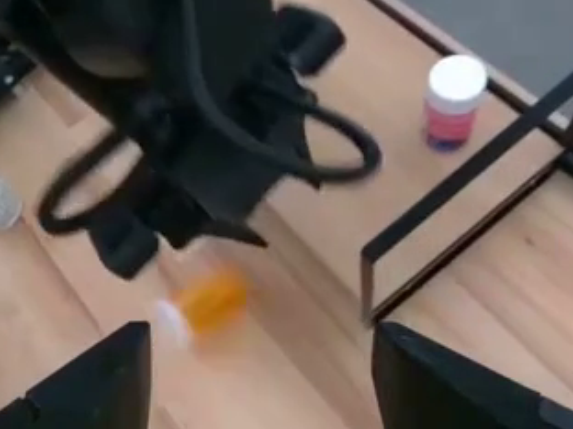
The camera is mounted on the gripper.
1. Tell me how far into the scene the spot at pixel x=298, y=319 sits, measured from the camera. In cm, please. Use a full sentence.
The distance between the lens and the spot at pixel x=298, y=319 is 50.8 cm.
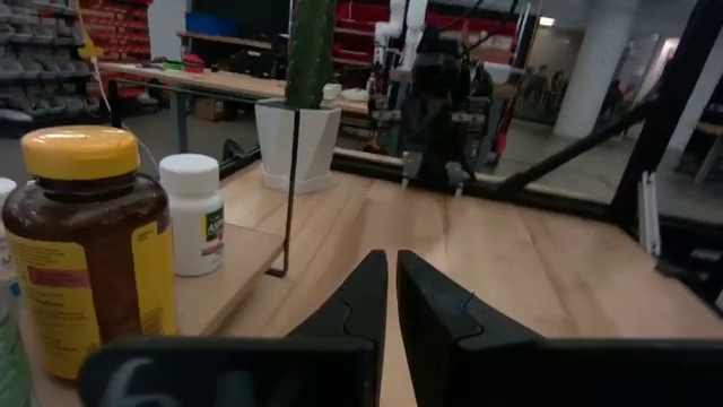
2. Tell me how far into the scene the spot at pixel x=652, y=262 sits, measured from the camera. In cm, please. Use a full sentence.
The distance between the lens and the spot at pixel x=652, y=262 is 56.1 cm.
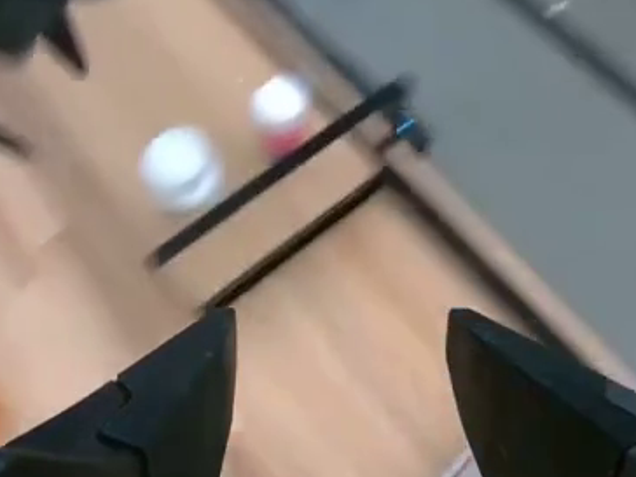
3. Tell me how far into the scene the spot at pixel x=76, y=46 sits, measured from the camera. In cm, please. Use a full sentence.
The distance between the lens and the spot at pixel x=76, y=46 is 34.8 cm.
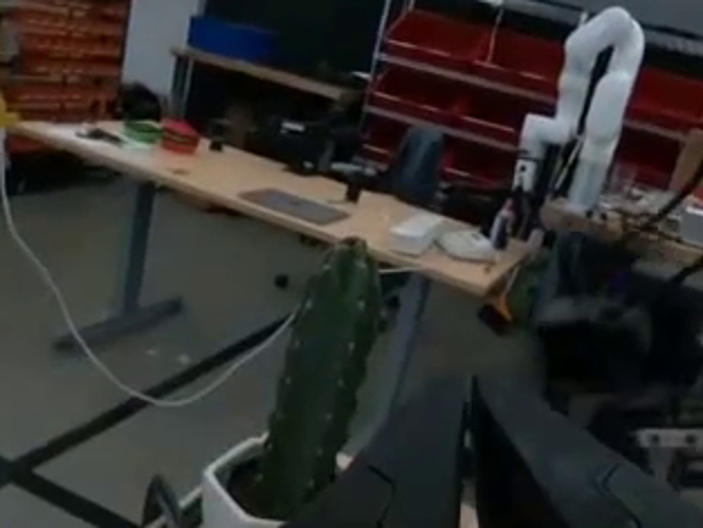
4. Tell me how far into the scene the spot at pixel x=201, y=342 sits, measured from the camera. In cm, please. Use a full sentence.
The distance between the lens and the spot at pixel x=201, y=342 is 326.7 cm.
